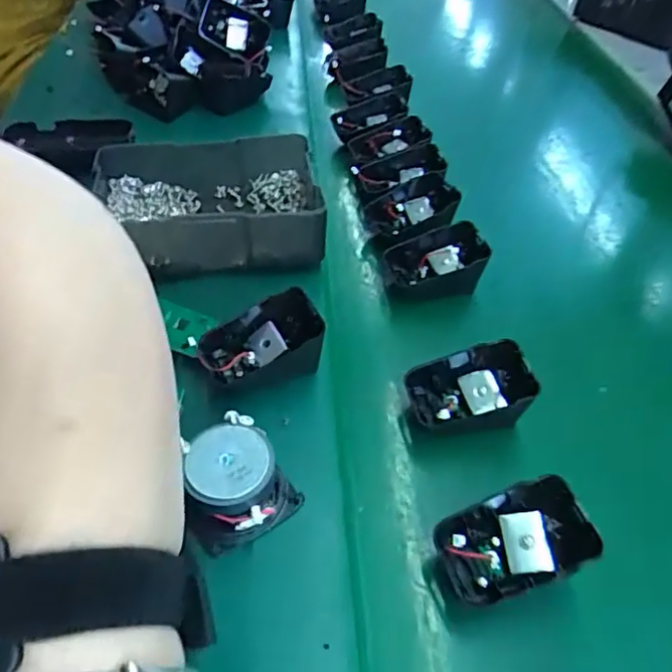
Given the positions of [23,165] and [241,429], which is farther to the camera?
[241,429]

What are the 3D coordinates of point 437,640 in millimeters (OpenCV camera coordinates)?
(46, 139, 268)

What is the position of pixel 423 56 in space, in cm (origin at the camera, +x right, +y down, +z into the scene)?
(20.3, -65.0, 136.4)

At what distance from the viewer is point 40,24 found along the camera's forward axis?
40.07 inches

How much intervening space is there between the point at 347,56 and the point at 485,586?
1.979 feet

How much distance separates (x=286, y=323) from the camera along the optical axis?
1.131ft

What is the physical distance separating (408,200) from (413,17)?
2.882 feet

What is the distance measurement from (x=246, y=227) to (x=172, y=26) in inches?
15.11

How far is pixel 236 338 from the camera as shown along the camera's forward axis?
13.98 inches

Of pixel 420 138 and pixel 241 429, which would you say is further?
pixel 420 138

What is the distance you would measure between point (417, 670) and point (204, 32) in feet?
1.943

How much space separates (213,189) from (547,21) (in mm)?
711

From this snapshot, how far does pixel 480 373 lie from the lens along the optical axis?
35.0cm

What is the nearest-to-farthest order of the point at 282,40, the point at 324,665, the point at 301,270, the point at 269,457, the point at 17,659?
the point at 17,659
the point at 324,665
the point at 269,457
the point at 301,270
the point at 282,40

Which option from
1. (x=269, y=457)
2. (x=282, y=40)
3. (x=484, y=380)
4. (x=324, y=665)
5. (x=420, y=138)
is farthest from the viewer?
(x=282, y=40)

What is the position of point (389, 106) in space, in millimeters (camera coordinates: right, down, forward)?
(53, -224, 572)

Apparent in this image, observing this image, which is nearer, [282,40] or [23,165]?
[23,165]

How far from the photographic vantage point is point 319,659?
0.251 m

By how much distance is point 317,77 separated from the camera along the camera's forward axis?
692mm

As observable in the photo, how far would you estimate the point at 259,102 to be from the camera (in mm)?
602

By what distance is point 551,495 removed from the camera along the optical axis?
282mm

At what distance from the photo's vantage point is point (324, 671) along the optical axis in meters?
0.249

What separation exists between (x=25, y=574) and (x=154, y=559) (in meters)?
0.036
